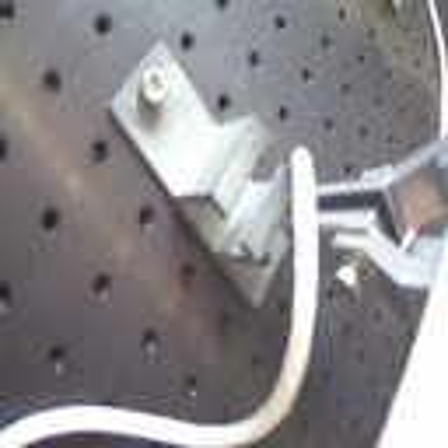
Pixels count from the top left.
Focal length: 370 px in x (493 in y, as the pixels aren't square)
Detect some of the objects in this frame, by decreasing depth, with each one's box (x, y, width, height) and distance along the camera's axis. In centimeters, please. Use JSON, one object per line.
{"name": "silver metal bracket", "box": [108, 42, 182, 266], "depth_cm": 12.8}
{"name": "white cable", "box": [0, 150, 318, 298], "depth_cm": 10.0}

